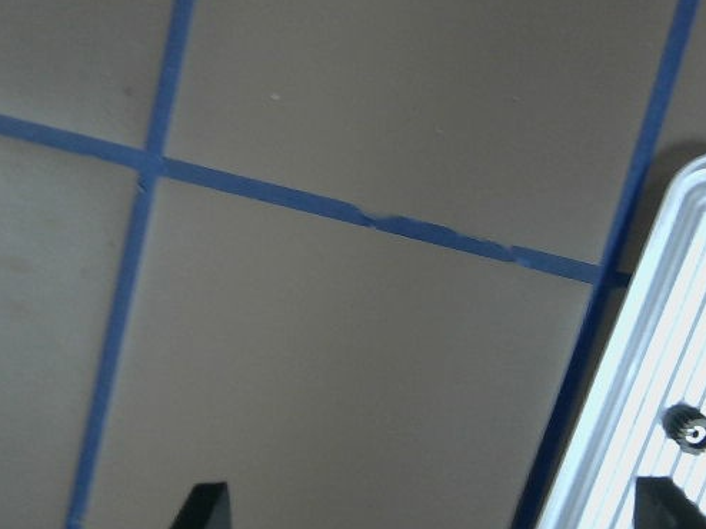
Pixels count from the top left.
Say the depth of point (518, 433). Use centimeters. 35.8 centimeters
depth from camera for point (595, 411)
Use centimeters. 35.3 centimeters
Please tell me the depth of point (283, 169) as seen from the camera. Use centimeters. 33.8 centimeters
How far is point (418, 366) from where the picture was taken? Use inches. 13.9 inches
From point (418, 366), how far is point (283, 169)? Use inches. 4.9 inches
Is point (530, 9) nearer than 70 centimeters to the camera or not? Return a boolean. True
